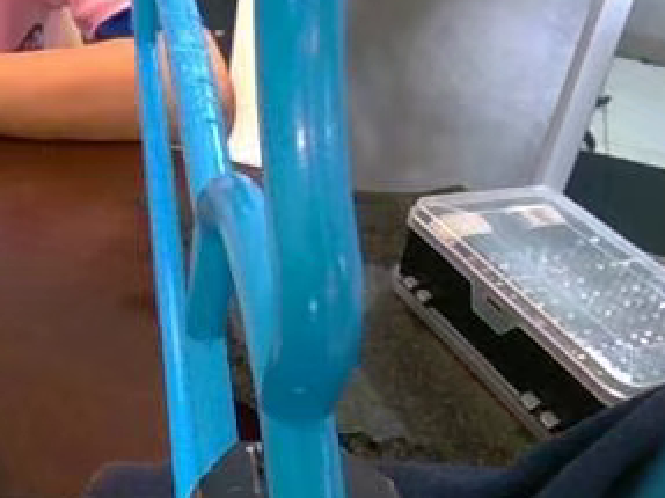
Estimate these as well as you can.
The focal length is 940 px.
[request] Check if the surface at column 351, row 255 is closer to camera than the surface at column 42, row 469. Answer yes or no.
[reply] Yes
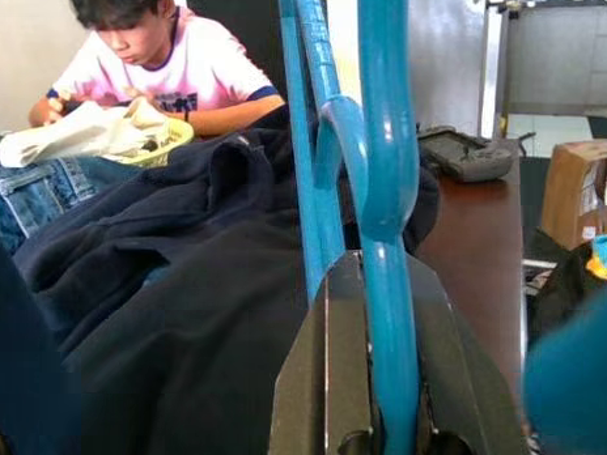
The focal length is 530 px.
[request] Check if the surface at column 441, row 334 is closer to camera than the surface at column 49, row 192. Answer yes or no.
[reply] Yes
